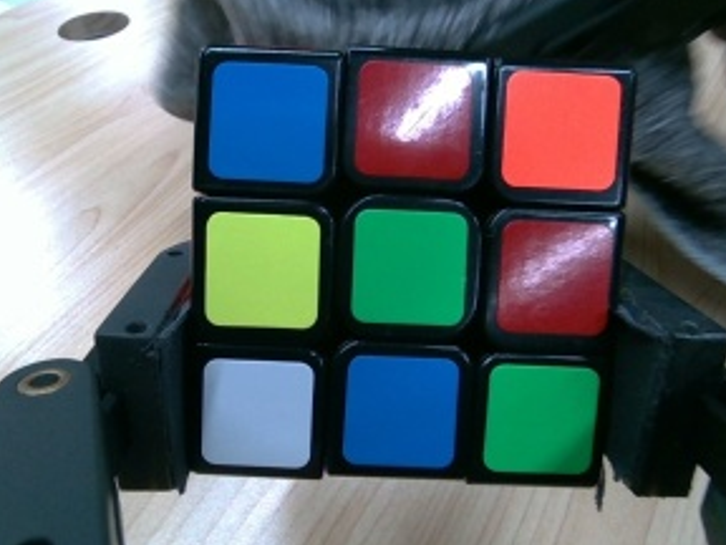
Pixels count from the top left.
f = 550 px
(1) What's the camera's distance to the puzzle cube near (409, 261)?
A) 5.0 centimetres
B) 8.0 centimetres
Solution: B
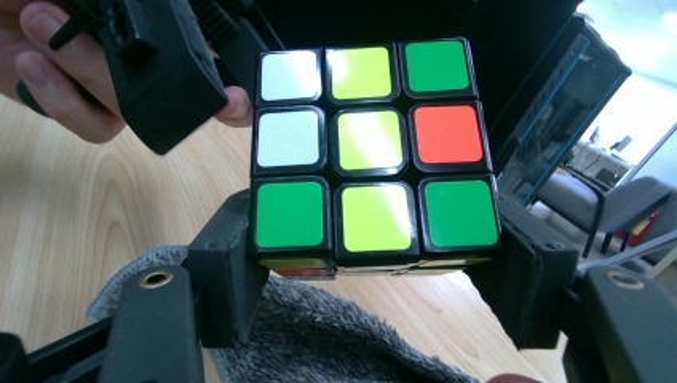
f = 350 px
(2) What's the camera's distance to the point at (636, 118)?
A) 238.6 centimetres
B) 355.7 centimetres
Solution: B
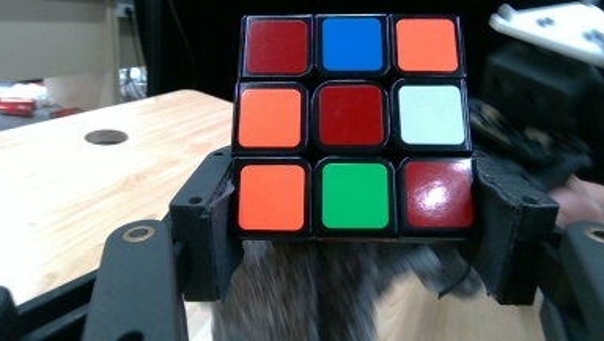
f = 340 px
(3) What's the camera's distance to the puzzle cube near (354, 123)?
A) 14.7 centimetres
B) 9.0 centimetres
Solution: B
